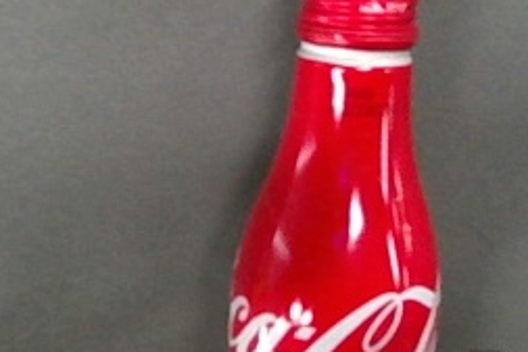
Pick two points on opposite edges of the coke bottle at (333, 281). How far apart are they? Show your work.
True size: about 4.6 cm
Edge pixels: (234, 277), (438, 287)
Apparent size = sqrt((438 - 234)^2 + (287 - 277)^2) = 204 px
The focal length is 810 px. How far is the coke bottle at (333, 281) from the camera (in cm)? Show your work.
Depth = focal length * true size / apparent size = 810 * 4.6 / 204 = 18.3 cm
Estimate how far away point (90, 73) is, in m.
0.214
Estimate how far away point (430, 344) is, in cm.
18.2
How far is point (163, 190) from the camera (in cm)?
22.0
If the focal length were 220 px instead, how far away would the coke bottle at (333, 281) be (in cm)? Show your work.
Depth = focal length * true size / apparent size = 220 * 4.6 / 204 = 5.0 cm
